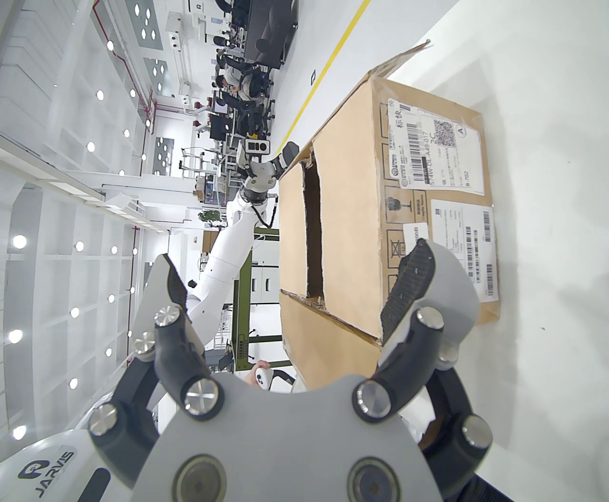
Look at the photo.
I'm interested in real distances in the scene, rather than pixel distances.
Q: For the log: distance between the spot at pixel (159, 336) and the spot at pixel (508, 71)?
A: Straight line: 0.371 meters.
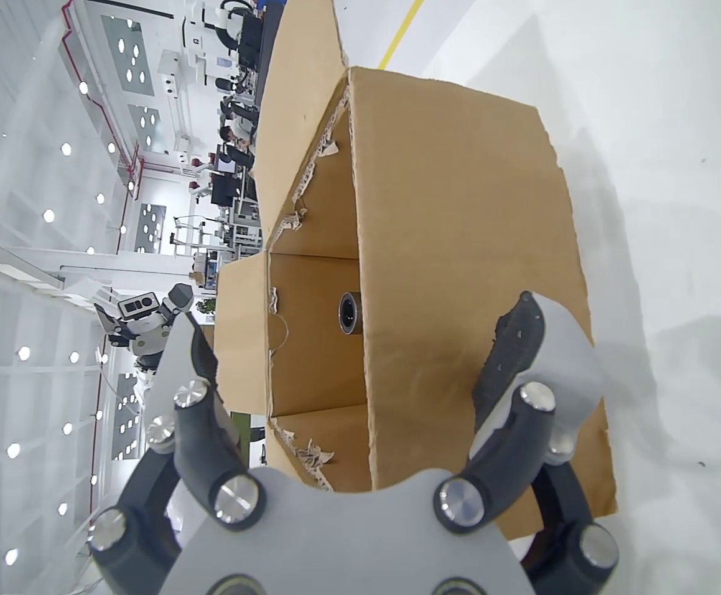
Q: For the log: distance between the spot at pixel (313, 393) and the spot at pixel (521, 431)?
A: Straight line: 0.366 meters.
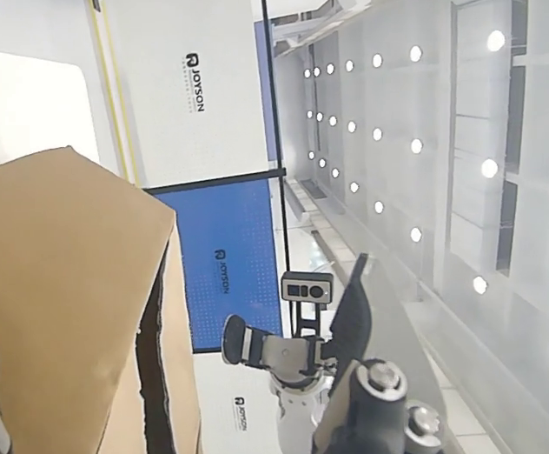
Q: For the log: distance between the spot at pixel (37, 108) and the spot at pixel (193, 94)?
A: Straight line: 2.622 meters.
